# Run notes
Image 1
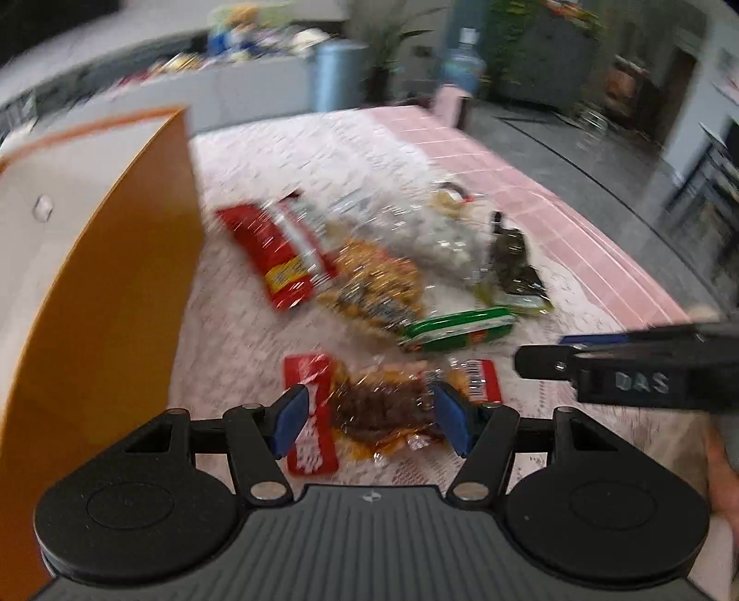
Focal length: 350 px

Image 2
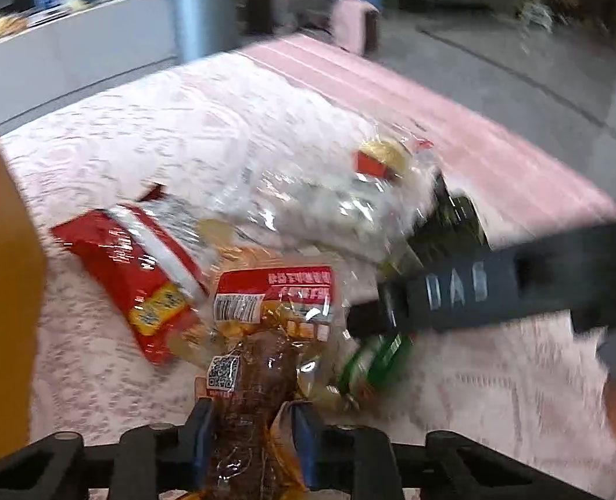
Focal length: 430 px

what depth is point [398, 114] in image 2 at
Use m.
Roughly 0.415 m
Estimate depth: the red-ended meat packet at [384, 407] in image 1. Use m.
Roughly 0.182 m
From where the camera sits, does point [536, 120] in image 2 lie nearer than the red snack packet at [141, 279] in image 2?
No
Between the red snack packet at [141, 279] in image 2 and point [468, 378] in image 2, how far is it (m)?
Roughly 0.186 m
